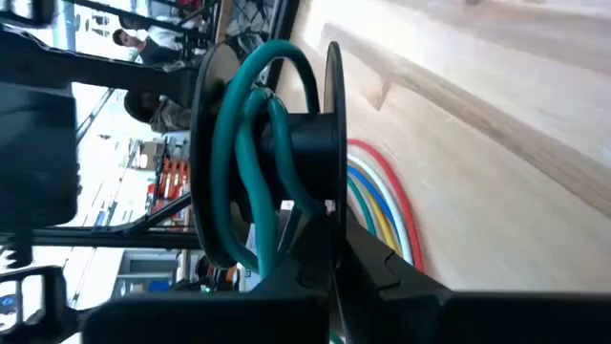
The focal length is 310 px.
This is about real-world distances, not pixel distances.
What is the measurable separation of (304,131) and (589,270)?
11.3cm

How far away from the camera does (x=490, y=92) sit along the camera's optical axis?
0.155 metres

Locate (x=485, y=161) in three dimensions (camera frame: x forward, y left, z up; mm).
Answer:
(153, -90, 4)

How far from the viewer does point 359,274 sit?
71 millimetres

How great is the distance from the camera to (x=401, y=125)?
217mm

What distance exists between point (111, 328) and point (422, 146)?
190 millimetres

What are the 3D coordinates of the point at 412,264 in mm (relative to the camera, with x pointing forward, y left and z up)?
(182, -64, -56)

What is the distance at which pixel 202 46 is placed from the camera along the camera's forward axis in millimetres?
2643

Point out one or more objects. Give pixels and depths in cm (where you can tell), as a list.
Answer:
- green cord [239,143]
- black spool [305,152]: 9.8 cm

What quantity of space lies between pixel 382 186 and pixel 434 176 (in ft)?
0.156

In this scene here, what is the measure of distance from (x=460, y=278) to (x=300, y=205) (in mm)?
110

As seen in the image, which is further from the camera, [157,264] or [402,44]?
[157,264]

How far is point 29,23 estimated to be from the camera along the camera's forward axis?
0.489 ft

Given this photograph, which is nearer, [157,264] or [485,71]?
[485,71]

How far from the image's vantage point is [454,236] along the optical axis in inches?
6.45

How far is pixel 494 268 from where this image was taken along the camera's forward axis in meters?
0.141

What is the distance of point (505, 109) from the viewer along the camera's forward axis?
0.146 meters

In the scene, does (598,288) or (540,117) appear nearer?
(598,288)
